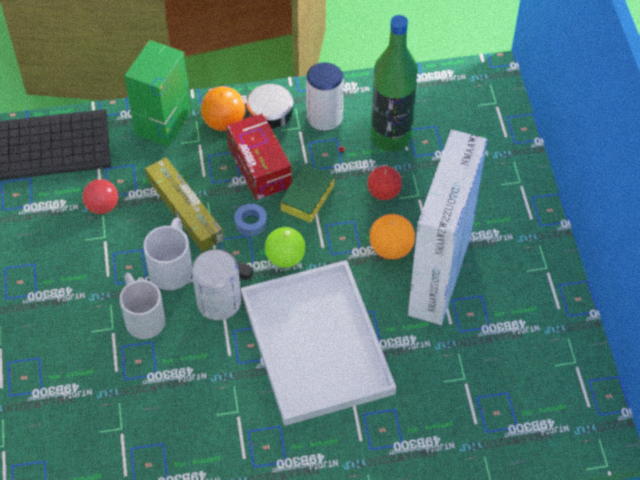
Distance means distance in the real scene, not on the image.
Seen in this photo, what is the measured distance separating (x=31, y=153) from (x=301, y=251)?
0.540 meters

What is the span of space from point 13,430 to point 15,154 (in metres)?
0.542

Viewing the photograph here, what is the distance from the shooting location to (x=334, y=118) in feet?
7.931

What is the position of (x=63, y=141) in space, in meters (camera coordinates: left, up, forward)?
(0.465, 0.179, 2.408)

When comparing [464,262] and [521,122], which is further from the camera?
[521,122]

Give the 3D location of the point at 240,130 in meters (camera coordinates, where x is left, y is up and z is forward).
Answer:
(0.141, 0.195, 2.360)

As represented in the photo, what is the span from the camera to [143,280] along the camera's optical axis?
2170 millimetres

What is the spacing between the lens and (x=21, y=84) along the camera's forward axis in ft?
11.502

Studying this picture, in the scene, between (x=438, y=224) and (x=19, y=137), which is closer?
(x=438, y=224)

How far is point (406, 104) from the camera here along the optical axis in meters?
2.315

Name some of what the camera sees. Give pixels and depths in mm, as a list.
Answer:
- box (446, 226): 1992 mm

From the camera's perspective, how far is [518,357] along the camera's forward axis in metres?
2.179

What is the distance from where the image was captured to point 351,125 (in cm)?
245.1

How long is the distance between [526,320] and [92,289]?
733mm

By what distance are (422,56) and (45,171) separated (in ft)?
4.789

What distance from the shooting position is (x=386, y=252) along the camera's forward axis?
7.362 ft

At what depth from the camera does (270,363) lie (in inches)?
85.38

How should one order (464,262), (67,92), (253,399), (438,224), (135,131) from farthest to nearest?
1. (67,92)
2. (135,131)
3. (464,262)
4. (253,399)
5. (438,224)
